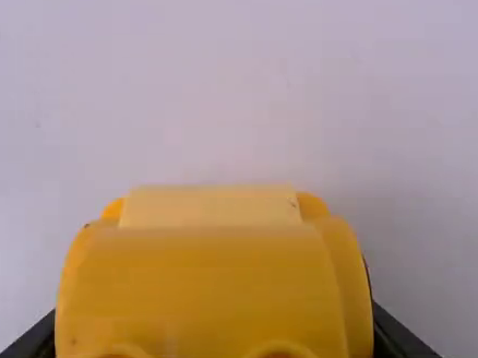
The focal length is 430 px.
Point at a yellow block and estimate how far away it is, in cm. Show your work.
Position in the image: (206, 283)
Endpoints: (57, 305), (371, 305)
Span in pixels = 371 - 57 = 314 px
Physical span ~ 4.9 cm
Depth = focal length * physical span / span in pixels = 430 * 4.9 / 314 = 6.7 cm
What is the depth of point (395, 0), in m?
0.115
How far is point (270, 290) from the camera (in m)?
0.061
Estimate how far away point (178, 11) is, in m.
0.127
